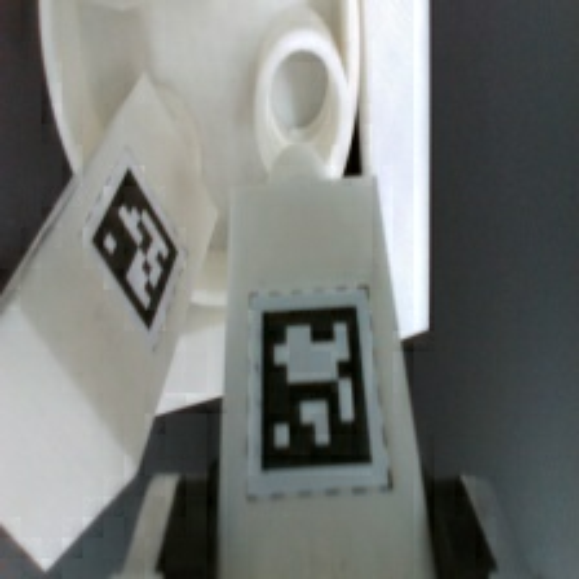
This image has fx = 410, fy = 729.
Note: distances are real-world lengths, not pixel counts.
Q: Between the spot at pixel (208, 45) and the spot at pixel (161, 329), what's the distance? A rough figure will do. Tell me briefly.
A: Just about 67 mm.
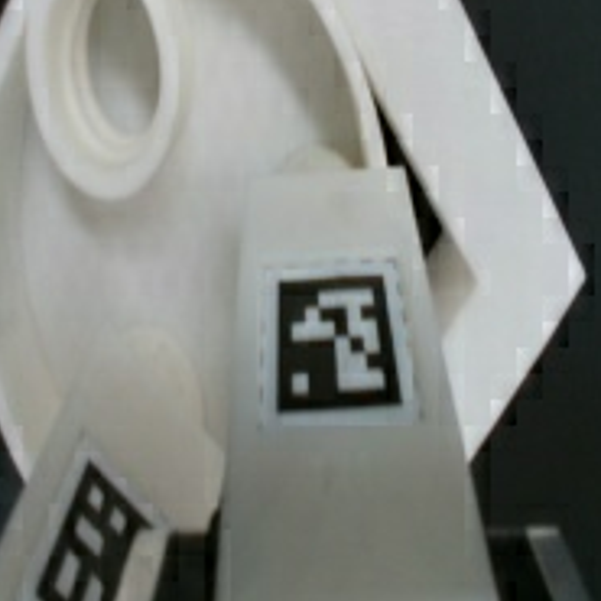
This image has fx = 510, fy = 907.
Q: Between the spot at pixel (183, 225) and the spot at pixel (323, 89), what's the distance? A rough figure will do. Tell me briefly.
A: Just about 45 mm.
